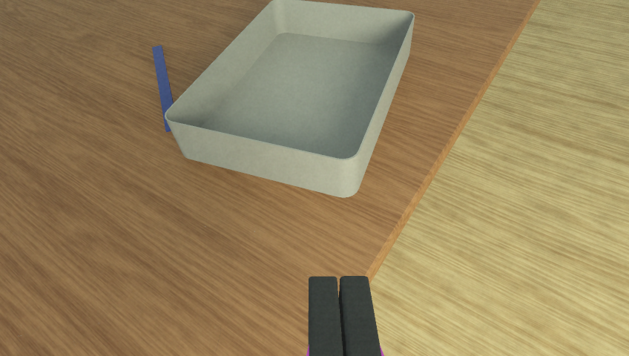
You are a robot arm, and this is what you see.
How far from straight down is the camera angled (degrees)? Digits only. 40
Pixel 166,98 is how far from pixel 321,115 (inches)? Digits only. 7.9
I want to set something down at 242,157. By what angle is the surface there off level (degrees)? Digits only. 90
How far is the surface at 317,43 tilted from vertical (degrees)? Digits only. 90
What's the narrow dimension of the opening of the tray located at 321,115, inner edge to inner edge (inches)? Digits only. 7.7
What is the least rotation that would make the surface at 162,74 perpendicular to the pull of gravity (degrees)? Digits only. 0
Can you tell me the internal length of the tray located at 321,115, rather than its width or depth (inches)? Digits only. 10.6
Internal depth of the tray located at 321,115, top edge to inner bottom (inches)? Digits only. 2.0
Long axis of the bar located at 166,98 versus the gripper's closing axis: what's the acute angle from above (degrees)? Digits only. 70
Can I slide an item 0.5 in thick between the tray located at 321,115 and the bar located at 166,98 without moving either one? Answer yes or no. Yes.
